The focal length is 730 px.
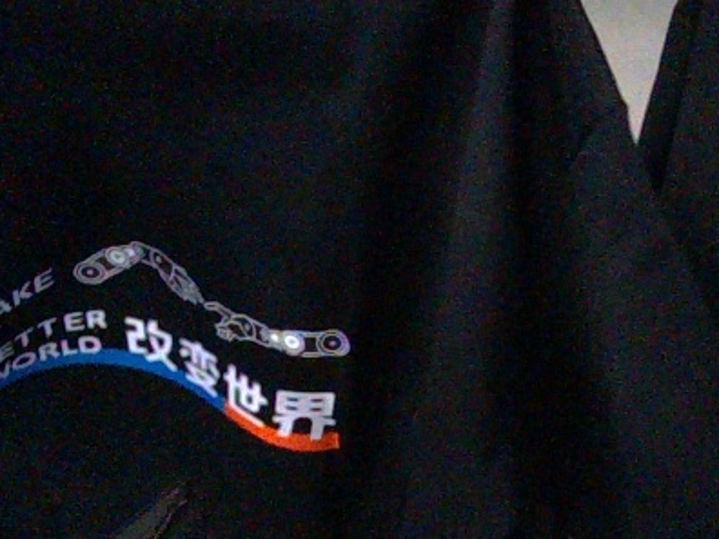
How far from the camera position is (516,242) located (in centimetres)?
24.3

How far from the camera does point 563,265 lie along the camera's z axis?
236 millimetres

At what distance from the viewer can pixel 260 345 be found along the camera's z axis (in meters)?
0.347

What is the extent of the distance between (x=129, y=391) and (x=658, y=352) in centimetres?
25.9

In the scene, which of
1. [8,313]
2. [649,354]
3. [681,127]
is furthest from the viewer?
[681,127]

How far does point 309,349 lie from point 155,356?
8.2cm

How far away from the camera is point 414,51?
0.763 feet

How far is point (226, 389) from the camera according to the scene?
14.22 inches

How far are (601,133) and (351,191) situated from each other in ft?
0.336

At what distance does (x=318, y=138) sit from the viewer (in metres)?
0.267

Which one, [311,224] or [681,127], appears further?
[681,127]

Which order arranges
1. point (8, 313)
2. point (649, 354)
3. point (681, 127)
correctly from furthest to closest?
1. point (681, 127)
2. point (8, 313)
3. point (649, 354)

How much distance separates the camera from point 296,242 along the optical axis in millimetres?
311

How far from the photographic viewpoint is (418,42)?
0.231 m

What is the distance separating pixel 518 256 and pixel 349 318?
0.099m

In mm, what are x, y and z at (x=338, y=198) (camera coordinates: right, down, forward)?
(-8, -27, 285)

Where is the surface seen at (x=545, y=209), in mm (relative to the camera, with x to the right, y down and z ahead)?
(60, -19, 232)

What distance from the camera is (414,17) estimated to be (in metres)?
0.226

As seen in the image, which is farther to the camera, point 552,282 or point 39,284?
point 39,284

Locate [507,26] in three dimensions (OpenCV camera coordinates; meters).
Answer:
(0.043, -0.070, 0.210)

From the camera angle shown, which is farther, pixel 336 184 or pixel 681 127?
pixel 681 127

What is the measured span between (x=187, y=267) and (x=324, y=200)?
0.095 m

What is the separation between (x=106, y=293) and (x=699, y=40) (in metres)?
0.495
